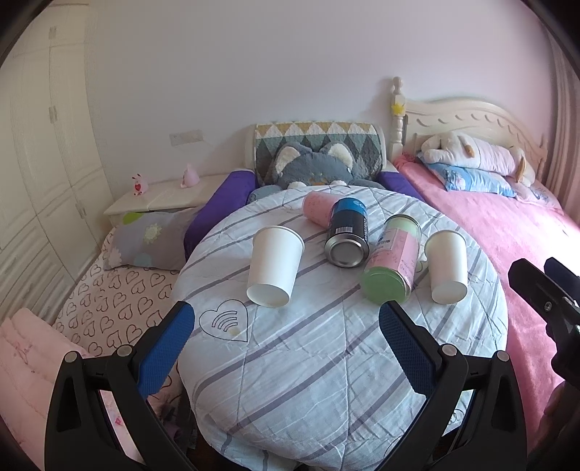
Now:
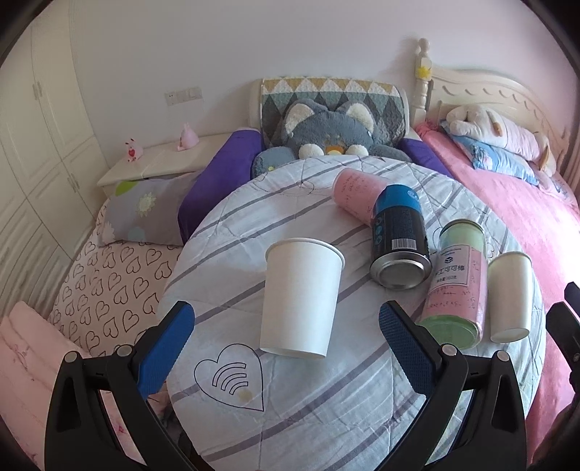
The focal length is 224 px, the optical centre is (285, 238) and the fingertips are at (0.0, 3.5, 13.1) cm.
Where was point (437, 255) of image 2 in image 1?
[377, 241]
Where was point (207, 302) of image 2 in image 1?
[212, 277]
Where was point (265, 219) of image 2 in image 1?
[255, 228]
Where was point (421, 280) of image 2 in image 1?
[362, 258]
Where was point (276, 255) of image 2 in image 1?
[258, 238]
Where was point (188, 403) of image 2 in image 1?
[192, 341]
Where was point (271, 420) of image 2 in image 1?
[252, 348]
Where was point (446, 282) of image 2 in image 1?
[375, 251]
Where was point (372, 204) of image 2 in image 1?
[328, 212]
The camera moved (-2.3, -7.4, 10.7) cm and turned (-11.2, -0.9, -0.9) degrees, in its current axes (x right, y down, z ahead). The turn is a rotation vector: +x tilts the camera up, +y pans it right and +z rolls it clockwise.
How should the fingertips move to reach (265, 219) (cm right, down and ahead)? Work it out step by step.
Match in image 1: (255, 228)
Lens distortion: small
Without the rotation = (255, 228) rotated by (11.2, 0.9, 0.9) degrees = (258, 183)
Disparity in y = 183 − 219 = -36 px
Pixels from centre = 183 − 238 = -55 px
Depth = (focal length × move down − pixels from centre × move ahead) ÷ disparity = (224 × (-7.4) − (-55) × 10.7) ÷ (-36) = (-1657.6 − (-588.5)) ÷ (-36) = -1069.1 ÷ (-36) = 29.7 cm
Right of the camera = (x − centre x) × depth ÷ focal length = (265 − 285) × 29.7 ÷ 224 = -2.7 cm
Down from the camera = (y − centre y) × depth ÷ focal length = (219 − 238) × 29.7 ÷ 224 = -2.5 cm
From the fingertips = (right, down, depth) − fingertips = (-2.7, -2.5, 29.7) − (0.0, 3.5, 13.1) = (-2.7, -6.0, 16.6) cm
Would closing now pinch that exact spot? no
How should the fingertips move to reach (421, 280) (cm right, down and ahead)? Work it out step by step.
Match in image 1: (362, 258)
Lens distortion: too large to triangulate
Estimated depth ≈ 19.1 cm
Right of the camera ≈ 13.6 cm
Down from the camera ≈ 4.2 cm
From the fingertips = (right, down, depth) − fingertips = (13.6, 4.2, 19.1) − (0.0, 3.5, 13.1) = (13.6, 0.7, 6.0) cm
Would closing now pinch that exact spot? no
